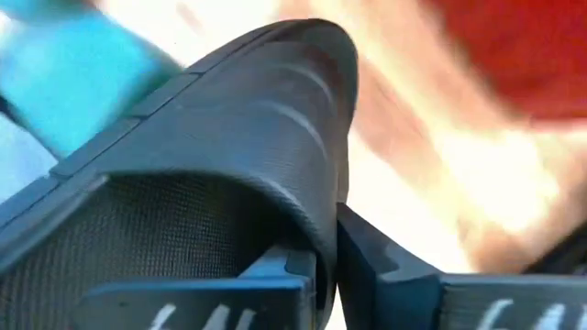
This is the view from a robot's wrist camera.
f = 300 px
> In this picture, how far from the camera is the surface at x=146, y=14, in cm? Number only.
23.7
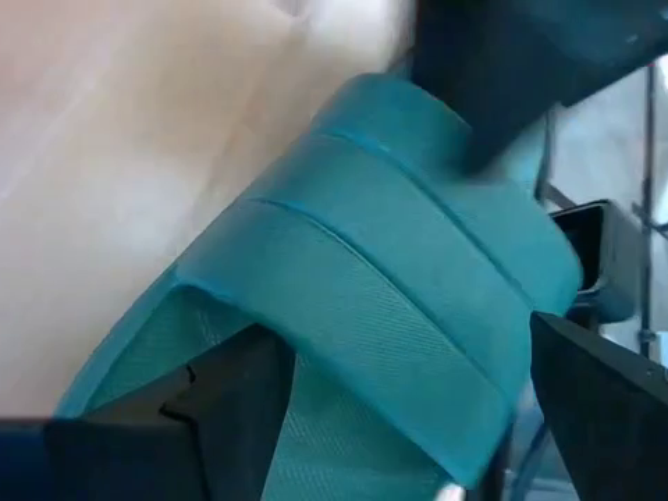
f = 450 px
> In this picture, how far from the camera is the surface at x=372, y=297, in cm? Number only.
10.9
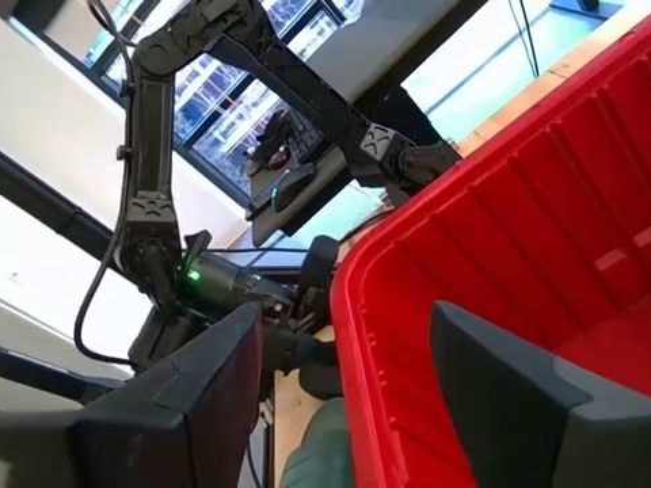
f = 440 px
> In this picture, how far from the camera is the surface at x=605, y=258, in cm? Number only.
35.7
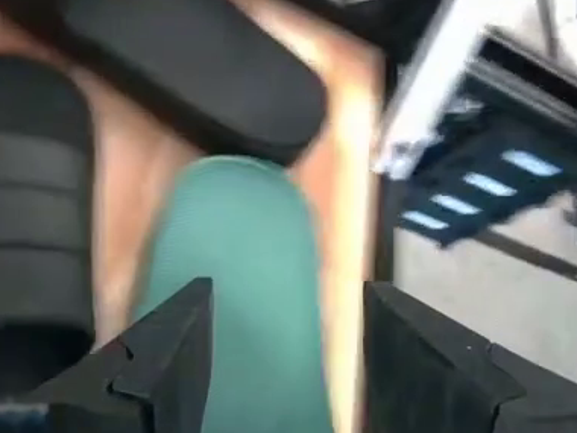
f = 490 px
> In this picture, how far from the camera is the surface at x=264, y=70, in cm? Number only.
27.0
